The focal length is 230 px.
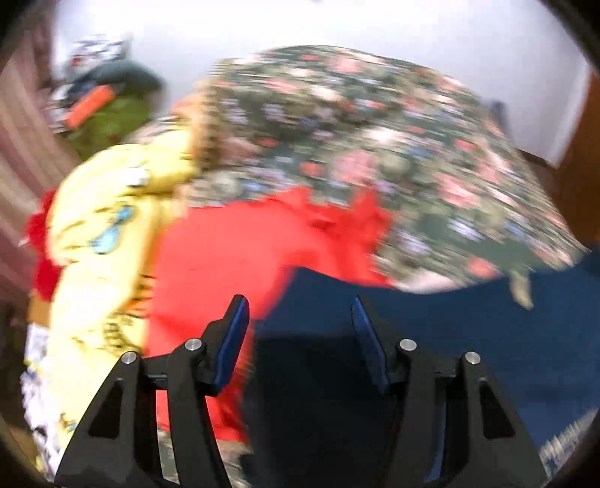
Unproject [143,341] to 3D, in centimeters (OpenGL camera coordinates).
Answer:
(-18.1, -11.4, -20.1)

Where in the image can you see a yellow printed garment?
(101, 233)

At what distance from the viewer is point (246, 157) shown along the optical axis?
1.118 feet

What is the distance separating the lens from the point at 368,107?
348 millimetres

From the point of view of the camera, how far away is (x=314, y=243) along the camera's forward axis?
0.646 feet

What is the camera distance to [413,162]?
0.879 feet

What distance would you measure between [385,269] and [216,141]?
280 mm

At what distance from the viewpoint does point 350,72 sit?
347 mm

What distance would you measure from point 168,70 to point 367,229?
150.5 centimetres

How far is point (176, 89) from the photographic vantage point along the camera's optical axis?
104.2cm

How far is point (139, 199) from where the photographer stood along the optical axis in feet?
0.803

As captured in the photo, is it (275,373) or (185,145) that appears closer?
(275,373)

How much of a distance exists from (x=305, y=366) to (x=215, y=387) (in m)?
0.077

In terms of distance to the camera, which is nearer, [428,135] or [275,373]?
[275,373]

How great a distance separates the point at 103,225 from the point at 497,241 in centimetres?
42.6

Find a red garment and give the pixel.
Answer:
[244, 248]

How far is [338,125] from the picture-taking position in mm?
350

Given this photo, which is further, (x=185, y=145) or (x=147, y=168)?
(x=185, y=145)

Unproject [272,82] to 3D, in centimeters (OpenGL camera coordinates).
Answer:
(-4.7, 25.5, -30.3)
